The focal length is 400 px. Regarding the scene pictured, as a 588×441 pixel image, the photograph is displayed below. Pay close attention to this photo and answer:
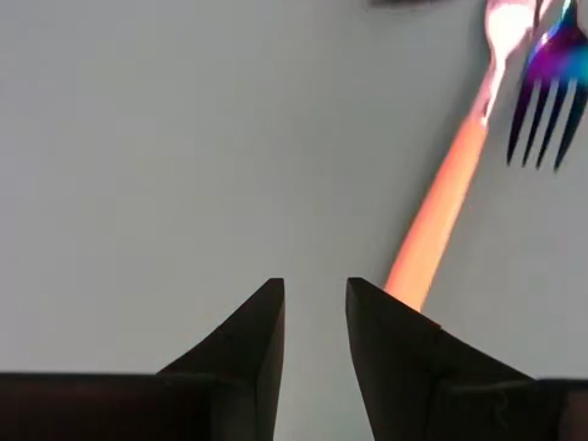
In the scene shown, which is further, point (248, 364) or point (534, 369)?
point (534, 369)

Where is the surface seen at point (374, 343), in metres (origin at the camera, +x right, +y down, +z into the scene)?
(0.016, 0.025, 0.082)

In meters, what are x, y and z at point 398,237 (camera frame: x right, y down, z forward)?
(0.052, 0.008, 0.202)

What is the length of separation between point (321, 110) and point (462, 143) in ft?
0.215

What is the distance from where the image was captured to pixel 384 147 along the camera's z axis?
7.37 inches

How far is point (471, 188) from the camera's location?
19.2 cm

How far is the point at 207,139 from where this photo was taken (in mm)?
188

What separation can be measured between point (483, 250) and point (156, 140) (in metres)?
0.171

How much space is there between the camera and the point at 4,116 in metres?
0.188

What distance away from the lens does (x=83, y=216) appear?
0.672ft

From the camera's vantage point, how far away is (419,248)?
19.6 cm

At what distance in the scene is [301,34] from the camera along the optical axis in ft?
0.563

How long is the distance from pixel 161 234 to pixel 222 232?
0.033 m

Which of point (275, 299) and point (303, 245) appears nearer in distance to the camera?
point (275, 299)

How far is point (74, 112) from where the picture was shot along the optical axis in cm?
18.6

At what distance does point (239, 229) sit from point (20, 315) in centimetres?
14.8
